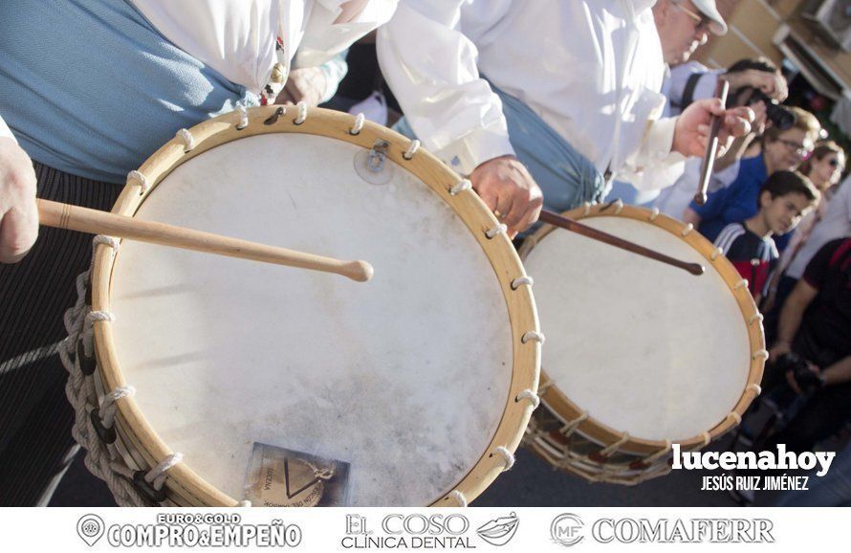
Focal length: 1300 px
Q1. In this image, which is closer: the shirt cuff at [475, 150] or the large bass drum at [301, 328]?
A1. The large bass drum

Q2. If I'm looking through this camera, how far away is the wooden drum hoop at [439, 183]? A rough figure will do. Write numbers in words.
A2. Five feet

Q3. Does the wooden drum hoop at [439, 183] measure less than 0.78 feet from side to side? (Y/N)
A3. N

